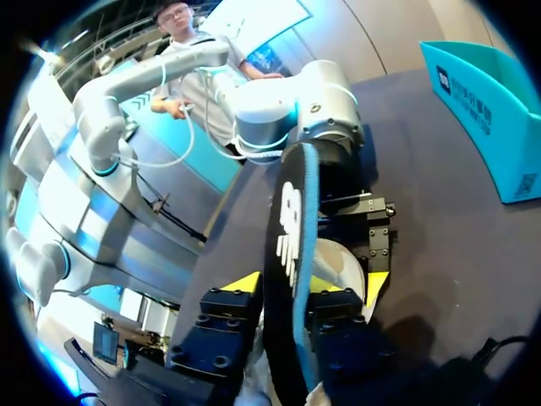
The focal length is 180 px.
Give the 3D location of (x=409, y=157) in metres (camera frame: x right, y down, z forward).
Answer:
(0.210, -0.083, 0.231)

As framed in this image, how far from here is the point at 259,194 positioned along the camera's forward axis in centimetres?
43.5

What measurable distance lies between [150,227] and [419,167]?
87.5 cm

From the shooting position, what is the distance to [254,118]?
0.249m

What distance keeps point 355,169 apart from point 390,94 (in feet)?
1.352

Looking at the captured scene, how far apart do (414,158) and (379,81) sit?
16.35 inches

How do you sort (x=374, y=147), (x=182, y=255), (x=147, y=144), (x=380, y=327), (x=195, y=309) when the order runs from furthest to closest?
(x=147, y=144) > (x=182, y=255) > (x=195, y=309) > (x=374, y=147) > (x=380, y=327)

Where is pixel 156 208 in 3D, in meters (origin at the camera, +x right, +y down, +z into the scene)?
(-0.798, 0.002, 0.931)

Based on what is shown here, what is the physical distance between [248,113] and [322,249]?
0.228m

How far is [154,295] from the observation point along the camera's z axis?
1.918 feet

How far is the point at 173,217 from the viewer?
1094 mm

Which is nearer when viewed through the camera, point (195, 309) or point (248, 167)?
point (195, 309)

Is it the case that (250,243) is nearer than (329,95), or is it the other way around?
(329,95)

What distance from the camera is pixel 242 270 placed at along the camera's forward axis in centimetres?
32.1

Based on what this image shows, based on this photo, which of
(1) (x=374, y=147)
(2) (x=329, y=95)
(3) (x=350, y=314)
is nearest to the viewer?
(3) (x=350, y=314)

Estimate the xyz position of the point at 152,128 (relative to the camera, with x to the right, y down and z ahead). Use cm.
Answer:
(-165.0, -101.7, 165.2)

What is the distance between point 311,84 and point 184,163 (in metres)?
2.295

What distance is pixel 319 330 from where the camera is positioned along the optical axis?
0.063 meters

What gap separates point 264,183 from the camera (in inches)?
17.89

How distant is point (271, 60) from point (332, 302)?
2151mm

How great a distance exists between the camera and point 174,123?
1.834 metres

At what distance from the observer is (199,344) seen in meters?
0.050

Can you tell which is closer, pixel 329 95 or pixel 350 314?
pixel 350 314
